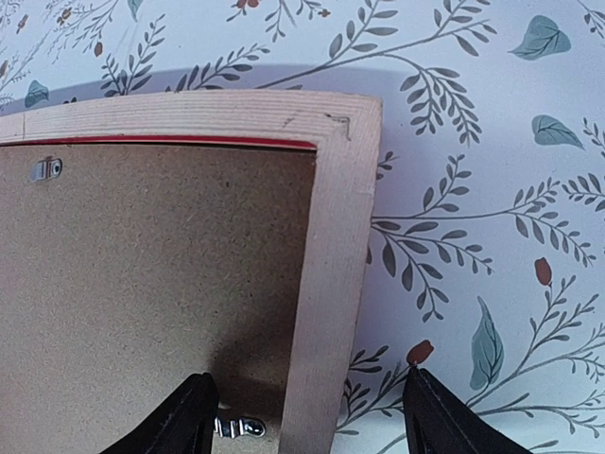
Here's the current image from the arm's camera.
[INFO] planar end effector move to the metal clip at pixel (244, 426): left by 0.023 m, down by 0.019 m
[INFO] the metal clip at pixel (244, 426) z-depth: 0.098 m
